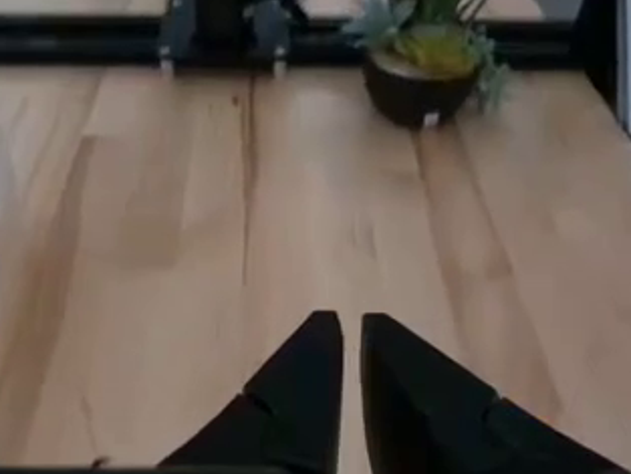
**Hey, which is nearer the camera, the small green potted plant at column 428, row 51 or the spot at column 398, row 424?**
spot at column 398, row 424

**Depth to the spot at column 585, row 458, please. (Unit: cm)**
6.2

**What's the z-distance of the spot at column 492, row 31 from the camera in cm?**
67.0

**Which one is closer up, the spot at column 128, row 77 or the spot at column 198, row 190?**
spot at column 198, row 190

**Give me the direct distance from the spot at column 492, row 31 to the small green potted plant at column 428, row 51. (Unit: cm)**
17.8

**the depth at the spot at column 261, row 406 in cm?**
7.2

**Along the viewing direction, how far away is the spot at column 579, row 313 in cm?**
42.6

